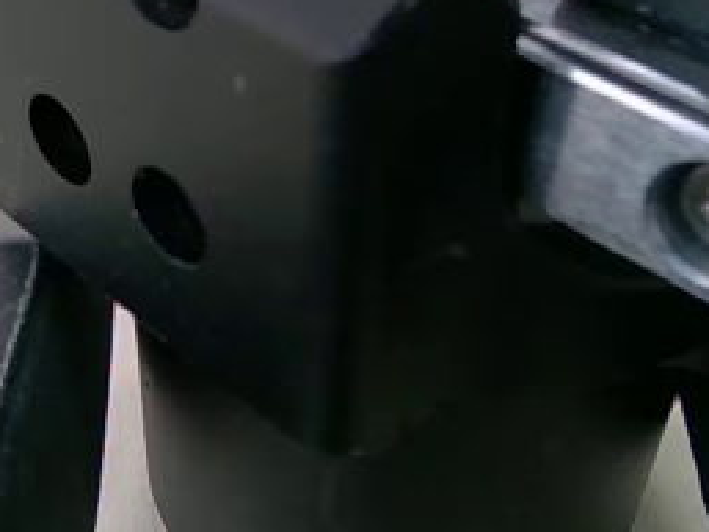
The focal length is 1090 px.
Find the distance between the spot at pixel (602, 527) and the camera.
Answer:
about 89 mm
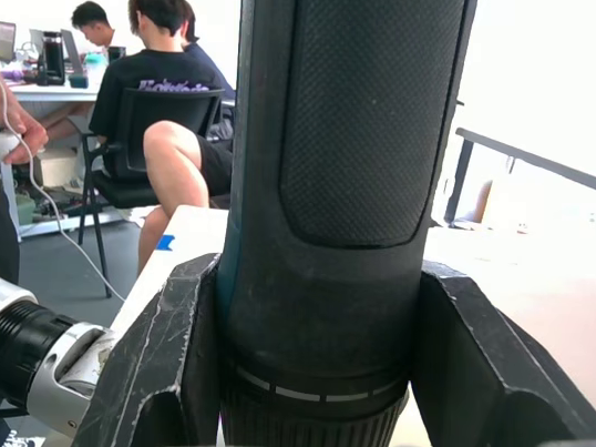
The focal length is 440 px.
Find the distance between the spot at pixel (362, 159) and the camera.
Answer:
about 63 mm
